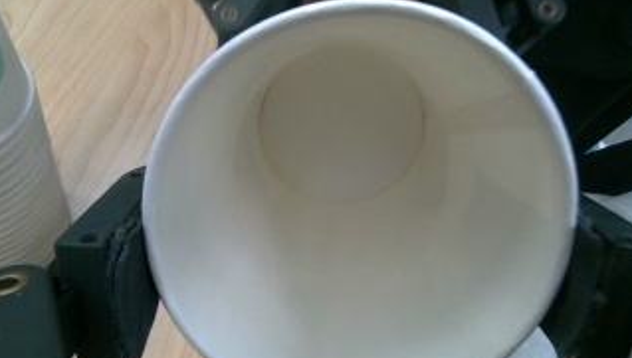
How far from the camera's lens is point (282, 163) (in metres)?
0.125

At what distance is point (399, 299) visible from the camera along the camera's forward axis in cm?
9.4

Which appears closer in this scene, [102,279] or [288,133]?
[102,279]

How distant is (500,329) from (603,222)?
0.082 ft

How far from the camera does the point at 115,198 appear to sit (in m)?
0.076

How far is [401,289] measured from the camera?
0.096 meters

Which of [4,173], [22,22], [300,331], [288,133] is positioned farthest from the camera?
[22,22]

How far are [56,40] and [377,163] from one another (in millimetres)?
295

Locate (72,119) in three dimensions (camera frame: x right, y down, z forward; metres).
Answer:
(-0.158, -0.039, 0.268)

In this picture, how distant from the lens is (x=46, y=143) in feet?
0.582

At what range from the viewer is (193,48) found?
34.3 centimetres

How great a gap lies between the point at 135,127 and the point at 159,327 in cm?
13.6

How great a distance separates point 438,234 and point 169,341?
0.532ft

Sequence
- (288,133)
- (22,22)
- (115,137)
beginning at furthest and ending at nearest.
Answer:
1. (22,22)
2. (115,137)
3. (288,133)

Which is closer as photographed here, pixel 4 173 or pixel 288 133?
pixel 288 133

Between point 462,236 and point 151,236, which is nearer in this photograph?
point 151,236

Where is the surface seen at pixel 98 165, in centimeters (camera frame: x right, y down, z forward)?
(-13.3, -0.9, 25.4)

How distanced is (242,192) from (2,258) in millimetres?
149

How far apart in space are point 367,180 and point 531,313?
59 millimetres

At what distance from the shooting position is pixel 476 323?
0.082m

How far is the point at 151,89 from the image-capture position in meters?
0.303

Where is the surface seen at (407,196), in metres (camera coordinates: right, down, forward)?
(0.024, 0.005, 0.116)

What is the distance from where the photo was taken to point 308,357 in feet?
0.276
